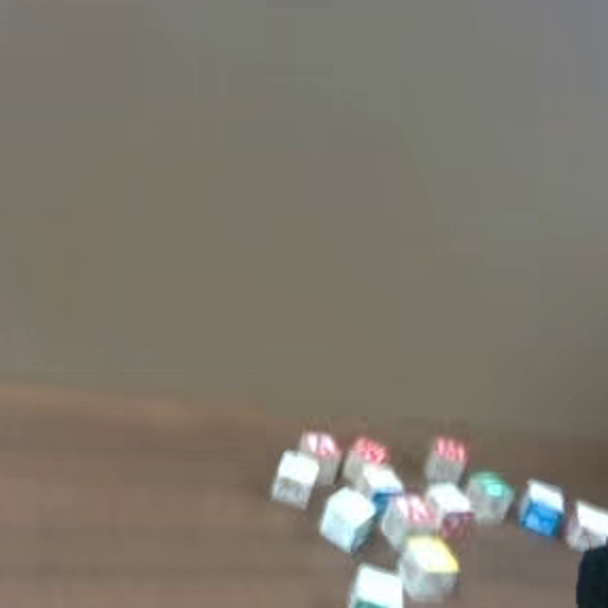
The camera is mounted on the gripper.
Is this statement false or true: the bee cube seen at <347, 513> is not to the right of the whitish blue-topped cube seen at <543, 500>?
True

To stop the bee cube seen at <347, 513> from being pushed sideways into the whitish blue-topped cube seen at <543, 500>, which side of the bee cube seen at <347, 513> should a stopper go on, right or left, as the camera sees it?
Right

